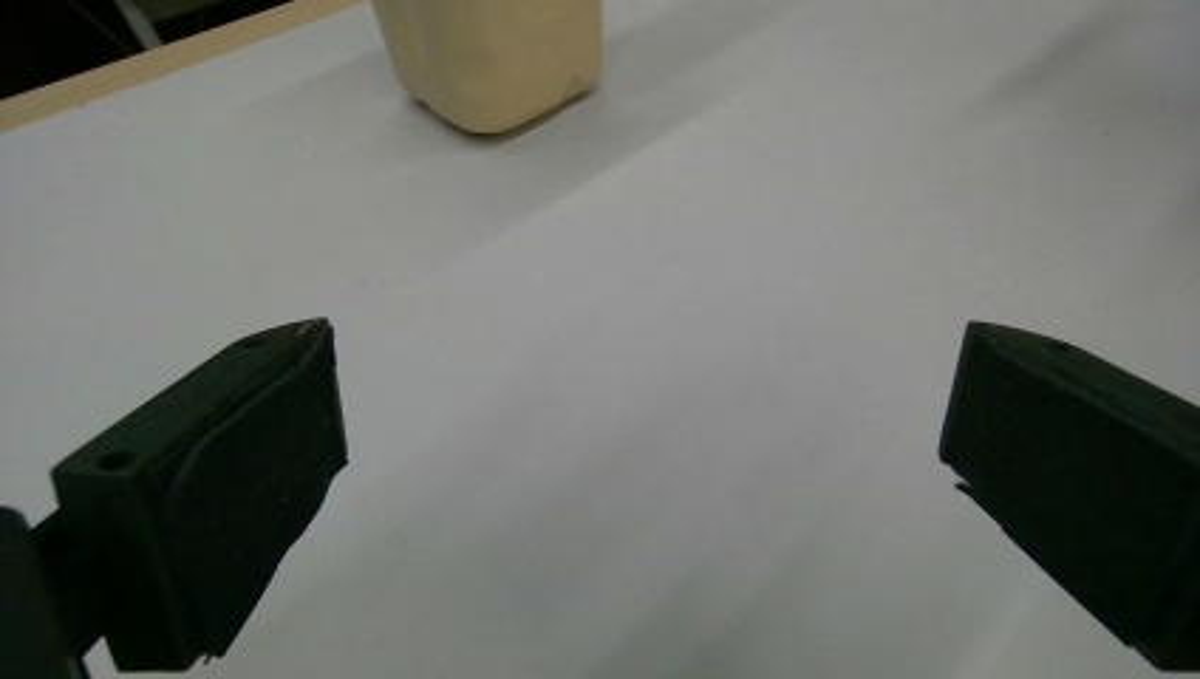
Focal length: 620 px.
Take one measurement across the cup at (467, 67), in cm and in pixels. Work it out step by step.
Actual size ≈ 9.6 cm
Opposite edges: (394, 67), (601, 67)
Size in the image = 601 − 394 = 207 px
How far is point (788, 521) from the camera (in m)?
0.160
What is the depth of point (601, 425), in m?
0.181
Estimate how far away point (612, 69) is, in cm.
31.4
